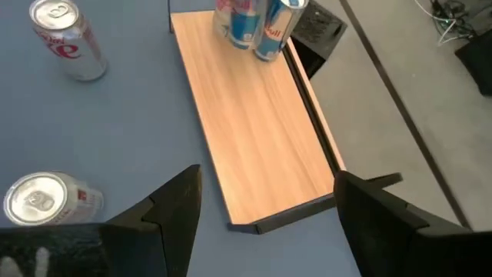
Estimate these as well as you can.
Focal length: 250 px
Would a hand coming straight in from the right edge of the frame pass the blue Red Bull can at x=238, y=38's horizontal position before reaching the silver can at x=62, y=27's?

yes

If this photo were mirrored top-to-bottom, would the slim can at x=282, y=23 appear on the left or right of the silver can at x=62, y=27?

right

